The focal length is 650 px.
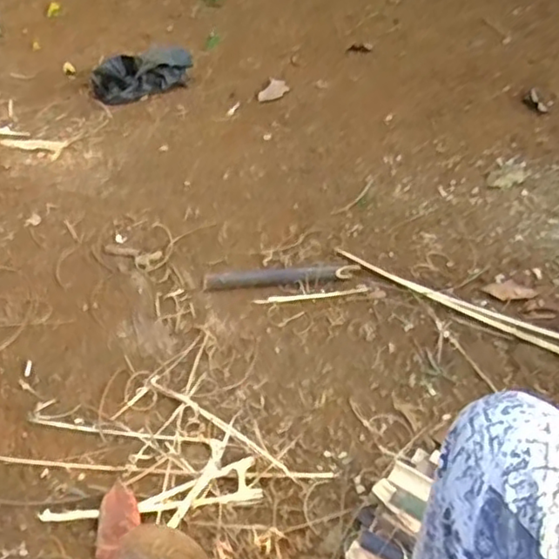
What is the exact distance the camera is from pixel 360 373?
3.905 ft

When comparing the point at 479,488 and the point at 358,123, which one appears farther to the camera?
the point at 358,123

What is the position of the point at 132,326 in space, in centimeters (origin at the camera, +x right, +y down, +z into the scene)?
(-28.9, 9.2, 128.6)

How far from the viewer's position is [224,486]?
1034 millimetres

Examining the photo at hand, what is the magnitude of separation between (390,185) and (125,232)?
2.118 ft

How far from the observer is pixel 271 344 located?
1.255 meters

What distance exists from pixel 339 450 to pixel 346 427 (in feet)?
0.141

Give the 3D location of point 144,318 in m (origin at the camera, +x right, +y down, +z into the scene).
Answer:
(-0.268, 0.077, 1.301)

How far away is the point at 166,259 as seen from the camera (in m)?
1.428

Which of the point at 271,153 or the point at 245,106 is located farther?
the point at 245,106

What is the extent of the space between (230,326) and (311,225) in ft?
1.146

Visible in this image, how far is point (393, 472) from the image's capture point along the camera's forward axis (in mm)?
997

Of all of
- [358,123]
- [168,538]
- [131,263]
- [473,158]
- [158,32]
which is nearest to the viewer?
[168,538]

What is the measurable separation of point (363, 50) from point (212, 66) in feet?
1.653

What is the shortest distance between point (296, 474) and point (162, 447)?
0.226 metres

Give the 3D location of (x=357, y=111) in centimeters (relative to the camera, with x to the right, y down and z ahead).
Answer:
(22.2, -47.8, 187.1)

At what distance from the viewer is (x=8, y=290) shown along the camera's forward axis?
4.446 feet

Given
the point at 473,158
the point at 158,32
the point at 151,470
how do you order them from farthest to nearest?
1. the point at 158,32
2. the point at 473,158
3. the point at 151,470

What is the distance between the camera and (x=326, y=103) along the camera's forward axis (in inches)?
75.98

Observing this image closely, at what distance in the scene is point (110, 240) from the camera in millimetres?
1481

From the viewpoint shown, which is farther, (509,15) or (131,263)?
(509,15)

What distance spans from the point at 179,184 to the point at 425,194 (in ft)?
1.980

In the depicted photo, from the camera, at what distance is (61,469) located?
3.450ft
